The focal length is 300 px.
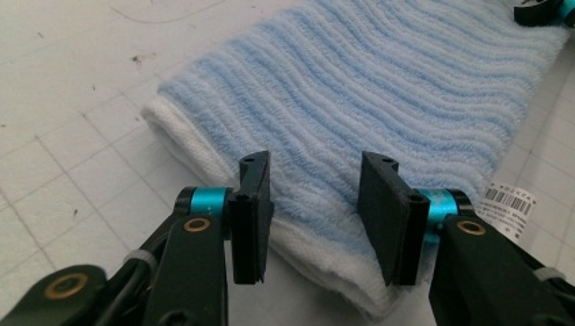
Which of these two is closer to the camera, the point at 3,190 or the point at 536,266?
the point at 536,266

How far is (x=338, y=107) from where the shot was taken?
12.9cm

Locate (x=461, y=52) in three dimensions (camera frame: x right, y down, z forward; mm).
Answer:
(102, -65, 171)

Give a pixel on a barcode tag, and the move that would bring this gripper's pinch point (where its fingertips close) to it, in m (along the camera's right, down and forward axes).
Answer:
[510,200], offset (0.090, 0.009, 0.017)

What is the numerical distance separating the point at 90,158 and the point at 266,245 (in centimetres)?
9.1

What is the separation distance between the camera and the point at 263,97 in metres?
0.123

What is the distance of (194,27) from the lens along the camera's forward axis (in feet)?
0.587

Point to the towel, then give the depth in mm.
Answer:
(380,82), 148 mm

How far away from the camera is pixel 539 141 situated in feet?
0.500

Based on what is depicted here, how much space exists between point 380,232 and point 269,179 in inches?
1.40

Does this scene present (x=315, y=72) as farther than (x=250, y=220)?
Yes

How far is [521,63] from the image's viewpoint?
0.557ft

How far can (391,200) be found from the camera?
0.248 feet

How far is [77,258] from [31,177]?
43 millimetres

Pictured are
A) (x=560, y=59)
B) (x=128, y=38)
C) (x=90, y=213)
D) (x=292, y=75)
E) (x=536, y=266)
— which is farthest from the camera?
(x=560, y=59)

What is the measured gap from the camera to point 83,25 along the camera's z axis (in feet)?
0.562

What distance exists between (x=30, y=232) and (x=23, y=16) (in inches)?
5.62

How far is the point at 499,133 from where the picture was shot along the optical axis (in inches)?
5.18

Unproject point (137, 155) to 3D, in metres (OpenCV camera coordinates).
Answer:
(-0.064, -0.003, 0.126)
